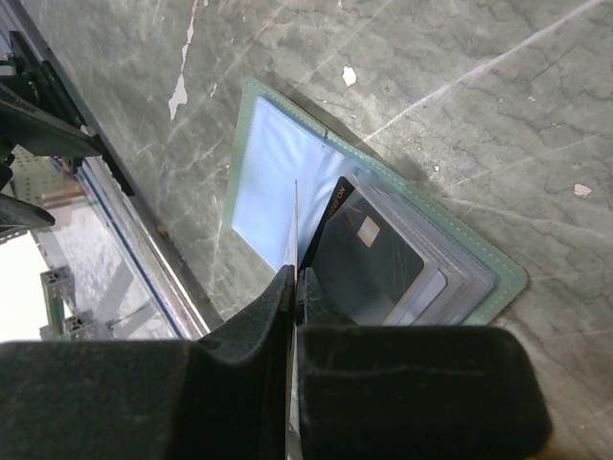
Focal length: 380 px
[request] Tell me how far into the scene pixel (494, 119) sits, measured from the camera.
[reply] 0.127 metres
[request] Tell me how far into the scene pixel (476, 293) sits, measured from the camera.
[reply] 0.137 metres
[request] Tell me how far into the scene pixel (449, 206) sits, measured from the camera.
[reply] 0.147 metres
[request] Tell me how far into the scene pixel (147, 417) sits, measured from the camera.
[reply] 0.030 metres
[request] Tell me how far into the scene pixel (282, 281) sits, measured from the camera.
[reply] 0.126 metres
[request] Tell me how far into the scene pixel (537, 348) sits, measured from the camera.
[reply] 0.139 metres
